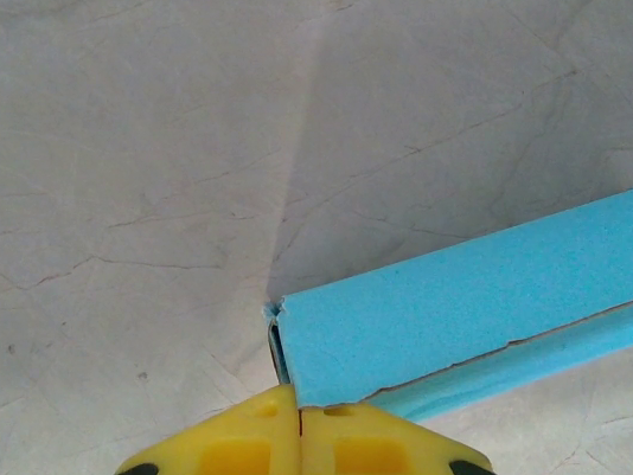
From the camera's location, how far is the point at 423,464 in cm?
6.3

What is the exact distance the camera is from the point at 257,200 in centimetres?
22.4

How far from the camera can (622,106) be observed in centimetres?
25.4

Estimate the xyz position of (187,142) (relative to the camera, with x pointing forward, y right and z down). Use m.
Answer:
(0.220, -0.062, -0.045)

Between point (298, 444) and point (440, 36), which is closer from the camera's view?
point (298, 444)

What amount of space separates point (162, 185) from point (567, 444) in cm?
24.5

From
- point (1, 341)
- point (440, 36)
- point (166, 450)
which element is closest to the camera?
point (166, 450)

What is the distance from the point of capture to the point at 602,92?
0.252 m

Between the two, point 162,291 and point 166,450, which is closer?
point 166,450

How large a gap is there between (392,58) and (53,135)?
0.168 m

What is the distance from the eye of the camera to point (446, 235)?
0.238 metres

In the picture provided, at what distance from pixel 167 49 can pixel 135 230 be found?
0.289ft

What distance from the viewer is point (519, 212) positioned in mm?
243

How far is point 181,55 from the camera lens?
0.721 ft

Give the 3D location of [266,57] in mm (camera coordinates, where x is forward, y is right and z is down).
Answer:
(226, -25, -88)

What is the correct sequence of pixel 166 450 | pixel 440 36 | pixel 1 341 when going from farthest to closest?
1. pixel 440 36
2. pixel 1 341
3. pixel 166 450

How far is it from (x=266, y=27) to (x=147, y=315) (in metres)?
0.150

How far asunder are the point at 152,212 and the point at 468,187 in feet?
0.517

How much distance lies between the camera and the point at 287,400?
0.083 metres

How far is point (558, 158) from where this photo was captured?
0.813ft

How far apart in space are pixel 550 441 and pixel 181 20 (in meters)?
0.282

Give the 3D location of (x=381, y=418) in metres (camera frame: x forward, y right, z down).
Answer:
(0.076, 0.010, 0.029)

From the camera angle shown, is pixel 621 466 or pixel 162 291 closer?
pixel 162 291
